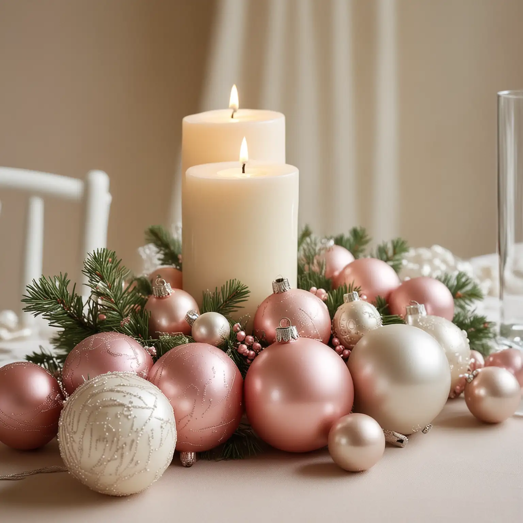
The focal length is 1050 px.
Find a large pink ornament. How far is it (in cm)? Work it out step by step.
Location: (296, 392)
Opposite edges: (289, 450), (304, 338)
Size in pixels = √((304 - 289)² + (450 - 338)²) = 113 px
Real size ≈ 7.1 cm
Distance = focal length · real size / size in pixels = 1050 · 7.1 / 113 = 66.0 cm
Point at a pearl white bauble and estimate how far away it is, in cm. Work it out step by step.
Location: (117, 434)
Opposite edges: (112, 494), (122, 372)
Size in pixels = √((122 - 112)² + (494 - 372)²) = 122 px
Real size ≈ 7.1 cm
Distance = focal length · real size / size in pixels = 1050 · 7.1 / 122 = 61.1 cm
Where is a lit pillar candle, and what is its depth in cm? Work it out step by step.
Location: (239, 227)
Opposite edges: (238, 315), (246, 147)
Size in pixels = √((246 - 238)² + (315 - 147)²) = 168 px
Real size ≈ 11.8 cm
Distance = focal length · real size / size in pixels = 1050 · 11.8 / 168 = 73.8 cm
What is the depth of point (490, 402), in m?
0.710
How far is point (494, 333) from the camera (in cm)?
83.3
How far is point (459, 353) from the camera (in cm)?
74.0
